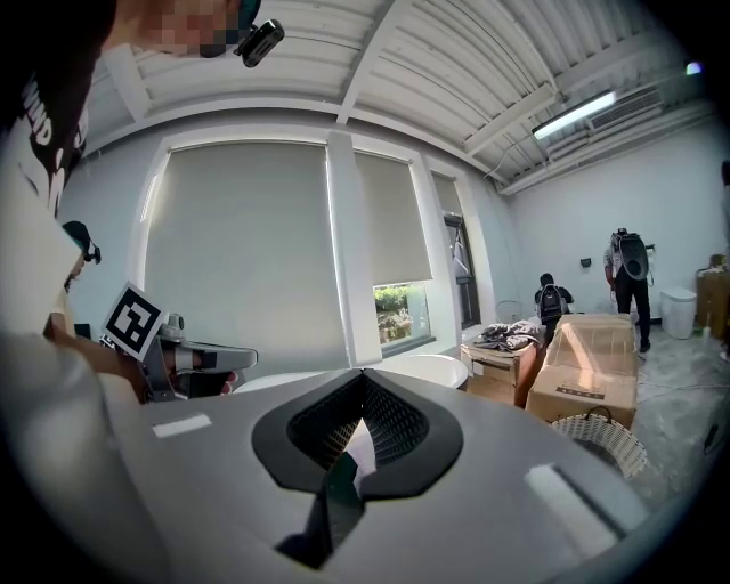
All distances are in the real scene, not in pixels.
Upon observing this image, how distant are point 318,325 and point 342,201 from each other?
97.4 cm

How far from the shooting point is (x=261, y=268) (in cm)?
111.9

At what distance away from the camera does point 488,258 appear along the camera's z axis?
6.293 ft

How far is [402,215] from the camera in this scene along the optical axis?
165.5cm

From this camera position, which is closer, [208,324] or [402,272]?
[208,324]

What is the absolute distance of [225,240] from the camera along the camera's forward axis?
3.349ft

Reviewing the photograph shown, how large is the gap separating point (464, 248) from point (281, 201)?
224.6 cm

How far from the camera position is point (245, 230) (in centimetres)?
108.8

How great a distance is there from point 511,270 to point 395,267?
2.057m

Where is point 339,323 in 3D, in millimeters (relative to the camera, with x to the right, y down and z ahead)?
(-213, 273, 1313)

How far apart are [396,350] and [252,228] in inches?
62.34

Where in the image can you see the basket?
[601,439]

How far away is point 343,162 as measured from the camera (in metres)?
1.302

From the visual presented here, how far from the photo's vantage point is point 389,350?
1.554 metres

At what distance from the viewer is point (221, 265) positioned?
39.39 inches

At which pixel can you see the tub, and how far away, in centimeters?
(422,367), 118.2 centimeters

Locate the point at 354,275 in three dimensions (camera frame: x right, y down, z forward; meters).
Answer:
(-0.090, -0.092, 1.225)

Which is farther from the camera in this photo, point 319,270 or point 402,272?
point 402,272

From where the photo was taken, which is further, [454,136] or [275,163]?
[454,136]
